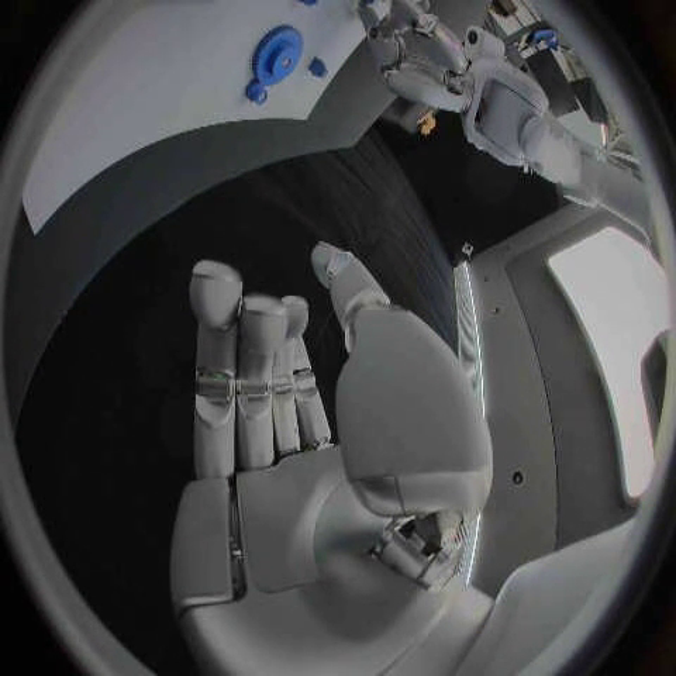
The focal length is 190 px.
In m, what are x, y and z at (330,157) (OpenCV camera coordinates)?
(-0.013, -0.965, 1.054)

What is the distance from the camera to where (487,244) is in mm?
2053

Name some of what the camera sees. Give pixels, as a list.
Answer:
- disc (275, 58)

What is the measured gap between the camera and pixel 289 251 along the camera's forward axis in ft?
2.359

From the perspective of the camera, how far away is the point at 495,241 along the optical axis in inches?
77.45

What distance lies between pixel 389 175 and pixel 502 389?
1.925m

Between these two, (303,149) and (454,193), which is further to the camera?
(454,193)

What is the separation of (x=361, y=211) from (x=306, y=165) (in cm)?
42.2

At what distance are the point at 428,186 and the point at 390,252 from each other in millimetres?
1647

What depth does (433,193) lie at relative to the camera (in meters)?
2.080

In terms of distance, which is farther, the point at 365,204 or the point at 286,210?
the point at 365,204

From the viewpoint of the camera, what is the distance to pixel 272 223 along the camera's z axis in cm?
68.8

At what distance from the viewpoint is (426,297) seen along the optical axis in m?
1.493

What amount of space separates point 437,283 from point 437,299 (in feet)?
0.636

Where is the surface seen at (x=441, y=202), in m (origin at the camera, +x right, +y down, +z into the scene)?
(1.485, -1.477, 2.092)

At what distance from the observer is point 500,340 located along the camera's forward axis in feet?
4.512

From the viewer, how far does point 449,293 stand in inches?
80.12

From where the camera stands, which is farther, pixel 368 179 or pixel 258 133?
pixel 368 179
